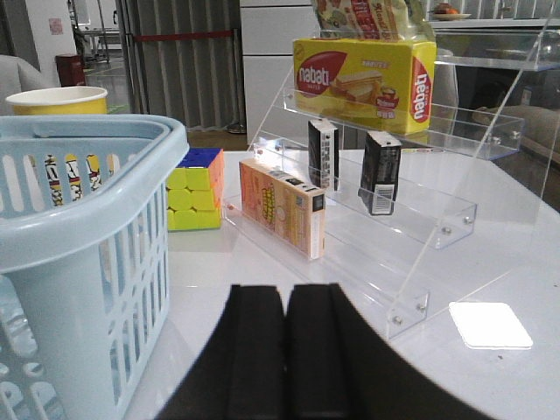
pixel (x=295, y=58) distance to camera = 58.2 cm
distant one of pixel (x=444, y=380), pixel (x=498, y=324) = pixel (x=498, y=324)
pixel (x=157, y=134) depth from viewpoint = 36.8 cm
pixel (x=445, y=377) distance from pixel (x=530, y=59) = 28.2 cm
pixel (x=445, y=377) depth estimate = 34.4 cm
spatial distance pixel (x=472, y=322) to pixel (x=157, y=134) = 33.3 cm
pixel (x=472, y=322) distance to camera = 40.4 cm
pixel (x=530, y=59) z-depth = 38.4 cm
